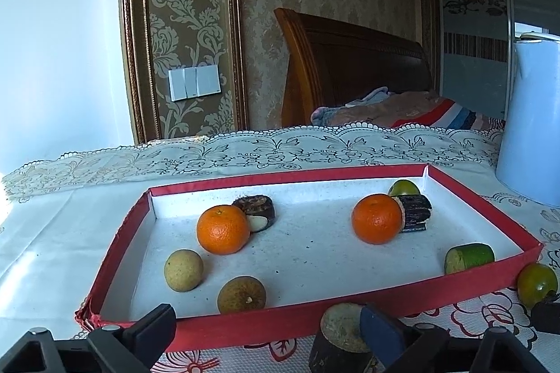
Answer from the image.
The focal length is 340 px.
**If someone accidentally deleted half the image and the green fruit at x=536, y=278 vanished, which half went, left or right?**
Right.

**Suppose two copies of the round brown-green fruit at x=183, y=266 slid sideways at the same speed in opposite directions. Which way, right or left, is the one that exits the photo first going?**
Left.

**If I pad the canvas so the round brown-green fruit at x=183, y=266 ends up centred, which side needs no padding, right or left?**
Right.

